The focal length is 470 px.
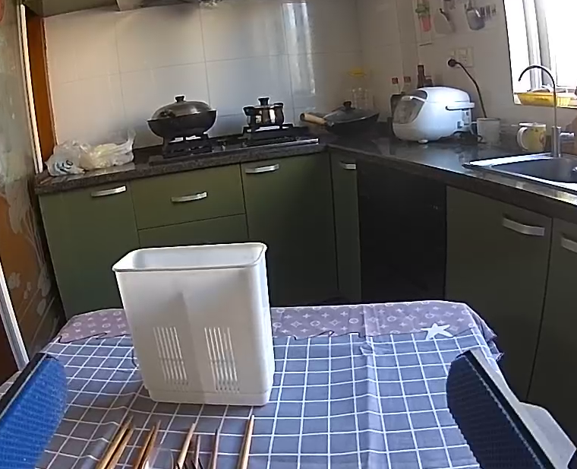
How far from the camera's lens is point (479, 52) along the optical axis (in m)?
1.702

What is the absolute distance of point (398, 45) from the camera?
7.105 ft

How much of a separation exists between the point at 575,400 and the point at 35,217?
6.486 feet

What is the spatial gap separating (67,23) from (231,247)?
2219mm

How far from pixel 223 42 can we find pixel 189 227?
1.051 meters

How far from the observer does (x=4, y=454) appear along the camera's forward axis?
75mm

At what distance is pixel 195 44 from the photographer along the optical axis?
227.9 centimetres

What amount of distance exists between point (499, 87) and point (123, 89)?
1.790 meters

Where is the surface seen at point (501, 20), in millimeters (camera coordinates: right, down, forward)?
(832, -811, 1529)

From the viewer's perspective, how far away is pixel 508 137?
1.601 metres

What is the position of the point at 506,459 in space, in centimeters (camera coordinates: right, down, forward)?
(4.5, 4.5, 8.0)

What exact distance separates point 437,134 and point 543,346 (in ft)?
3.372

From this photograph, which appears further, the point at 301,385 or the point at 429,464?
the point at 301,385

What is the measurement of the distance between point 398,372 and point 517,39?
61.09 inches

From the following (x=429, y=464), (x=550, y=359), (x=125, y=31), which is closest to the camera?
(x=429, y=464)

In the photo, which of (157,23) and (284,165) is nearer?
(284,165)

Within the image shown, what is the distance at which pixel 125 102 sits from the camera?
224.7 centimetres

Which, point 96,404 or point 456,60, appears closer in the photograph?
point 96,404

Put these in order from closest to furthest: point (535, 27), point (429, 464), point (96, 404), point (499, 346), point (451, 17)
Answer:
point (429, 464), point (96, 404), point (499, 346), point (535, 27), point (451, 17)

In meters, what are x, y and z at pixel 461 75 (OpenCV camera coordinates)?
(0.753, -0.673, 1.832)

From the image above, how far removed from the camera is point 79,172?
194.3 centimetres

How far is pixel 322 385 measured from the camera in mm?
483

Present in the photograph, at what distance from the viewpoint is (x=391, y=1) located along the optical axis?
2.143 metres
